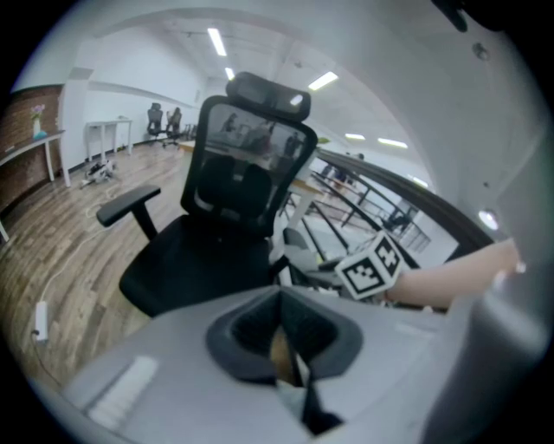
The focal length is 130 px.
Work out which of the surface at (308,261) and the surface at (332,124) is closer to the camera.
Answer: The surface at (308,261)
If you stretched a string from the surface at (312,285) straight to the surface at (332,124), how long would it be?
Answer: 6837 mm
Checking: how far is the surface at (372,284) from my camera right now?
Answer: 151 mm
